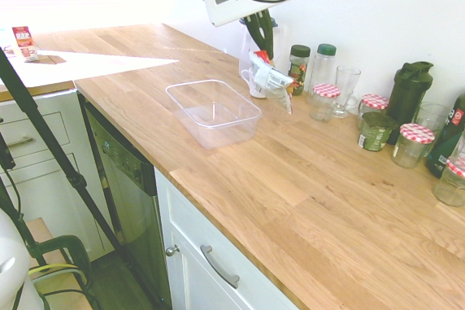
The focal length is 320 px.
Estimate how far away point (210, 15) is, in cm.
68.1
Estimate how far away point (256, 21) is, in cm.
66.3
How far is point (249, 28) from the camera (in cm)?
67.6
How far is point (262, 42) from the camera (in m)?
0.686
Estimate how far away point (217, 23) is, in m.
0.687
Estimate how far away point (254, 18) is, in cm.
66.1
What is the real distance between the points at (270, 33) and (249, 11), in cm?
6.2
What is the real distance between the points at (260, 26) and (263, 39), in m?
0.026
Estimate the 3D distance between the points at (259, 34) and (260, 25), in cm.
1.8
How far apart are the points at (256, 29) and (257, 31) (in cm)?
0.4
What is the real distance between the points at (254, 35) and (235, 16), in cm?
5.2
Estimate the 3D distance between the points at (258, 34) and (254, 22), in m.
0.025
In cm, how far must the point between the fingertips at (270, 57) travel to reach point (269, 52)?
1.8
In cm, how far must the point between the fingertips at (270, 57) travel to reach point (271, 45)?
2.5
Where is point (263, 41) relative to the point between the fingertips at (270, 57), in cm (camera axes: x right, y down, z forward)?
-1.5, -2.3, -2.8
